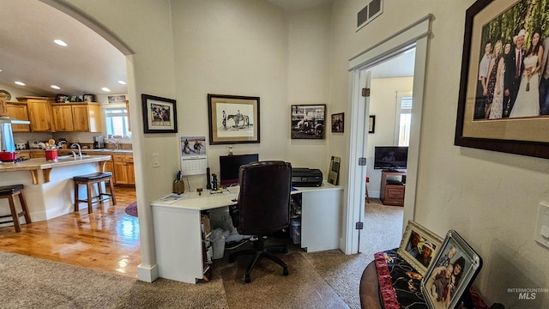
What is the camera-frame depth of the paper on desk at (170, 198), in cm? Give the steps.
Opposite edges: (154, 202), (183, 194)
Real size across the line of sight ≈ 31.3 cm
Size in the image = √((183 − 154)² + (202 − 194)²) = 30 px
Focal length ≈ 220 px
Depth = focal length × real size / size in the image = 220 × 31.3 / 30 = 229.5 cm
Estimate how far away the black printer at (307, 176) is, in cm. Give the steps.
Opposite edges: (291, 177), (323, 177)
Real size across the line of sight ≈ 38.2 cm
Size in the image = 323 − 291 = 32 px
Depth = focal length × real size / size in the image = 220 × 38.2 / 32 = 262.6 cm
